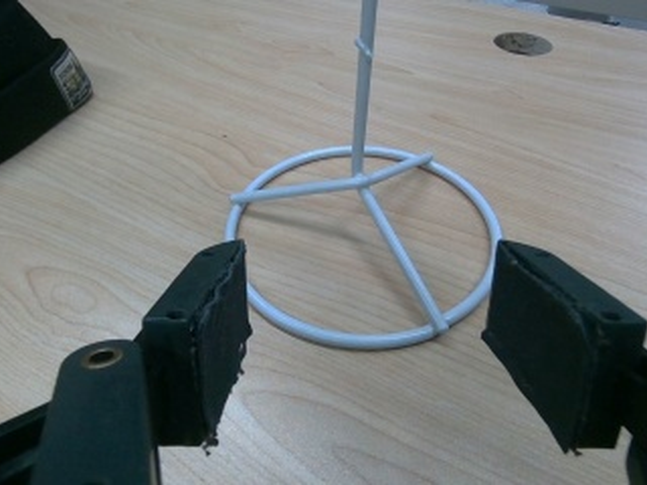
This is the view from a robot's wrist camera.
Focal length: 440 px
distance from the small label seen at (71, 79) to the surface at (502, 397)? approximately 32.1 cm
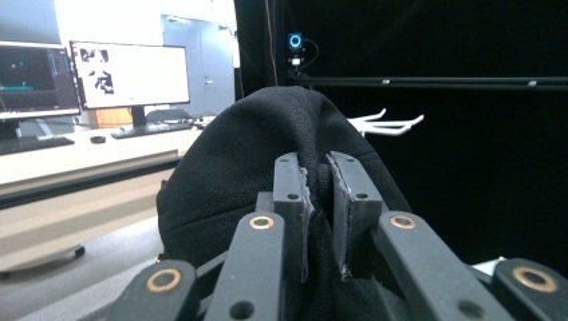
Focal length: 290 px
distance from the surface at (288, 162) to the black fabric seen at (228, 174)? approximately 3.8 cm
